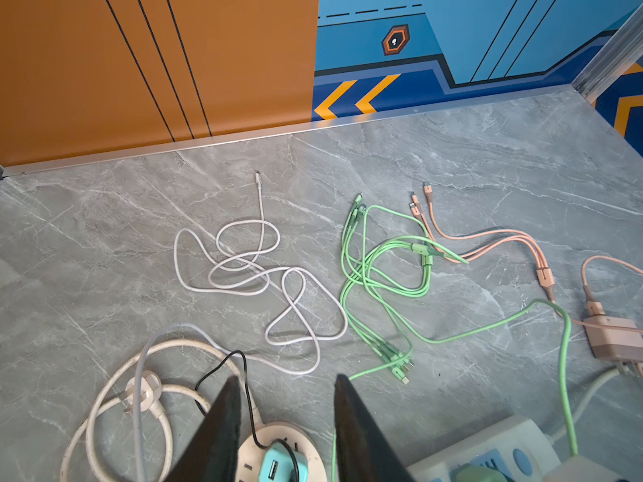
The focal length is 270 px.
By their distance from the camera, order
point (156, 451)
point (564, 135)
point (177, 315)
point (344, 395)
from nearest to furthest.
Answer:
point (344, 395), point (156, 451), point (177, 315), point (564, 135)

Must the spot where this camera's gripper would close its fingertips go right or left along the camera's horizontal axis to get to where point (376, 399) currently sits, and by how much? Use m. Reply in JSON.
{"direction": "right", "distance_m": 0.075}

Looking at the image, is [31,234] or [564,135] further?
[564,135]

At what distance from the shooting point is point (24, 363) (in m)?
0.298

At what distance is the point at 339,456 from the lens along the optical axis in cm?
8.5

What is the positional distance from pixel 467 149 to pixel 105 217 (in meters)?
0.629

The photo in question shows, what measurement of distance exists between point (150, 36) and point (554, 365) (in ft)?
2.175

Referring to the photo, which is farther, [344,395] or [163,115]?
[163,115]

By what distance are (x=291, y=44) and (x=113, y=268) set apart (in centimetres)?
41.8

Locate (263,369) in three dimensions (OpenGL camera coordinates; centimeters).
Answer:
(-7.3, -14.8, -33.0)

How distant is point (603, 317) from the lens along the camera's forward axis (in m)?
0.377

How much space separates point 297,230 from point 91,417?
326mm

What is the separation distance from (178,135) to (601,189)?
736mm

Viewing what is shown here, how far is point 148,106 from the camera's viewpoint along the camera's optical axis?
429 mm

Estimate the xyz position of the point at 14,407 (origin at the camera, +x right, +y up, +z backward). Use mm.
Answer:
(-363, -186, -280)

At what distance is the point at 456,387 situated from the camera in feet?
1.138

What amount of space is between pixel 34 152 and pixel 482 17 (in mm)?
809

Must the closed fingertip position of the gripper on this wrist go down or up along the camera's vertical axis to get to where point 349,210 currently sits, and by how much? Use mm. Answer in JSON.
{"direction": "up", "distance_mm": 95}

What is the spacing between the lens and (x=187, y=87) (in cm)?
42.1

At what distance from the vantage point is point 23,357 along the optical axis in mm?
301

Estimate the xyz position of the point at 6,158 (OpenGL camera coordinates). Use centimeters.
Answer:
(-58.2, 14.3, -42.6)

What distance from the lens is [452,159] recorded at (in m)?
0.505

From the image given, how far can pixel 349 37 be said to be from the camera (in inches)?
17.08

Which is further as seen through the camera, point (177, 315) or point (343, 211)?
point (343, 211)

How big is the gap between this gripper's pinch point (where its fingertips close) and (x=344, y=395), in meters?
0.023

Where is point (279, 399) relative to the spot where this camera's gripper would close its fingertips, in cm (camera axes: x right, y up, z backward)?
(-3.8, -12.6, -22.5)

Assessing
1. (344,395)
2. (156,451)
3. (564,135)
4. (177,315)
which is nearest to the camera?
(344,395)
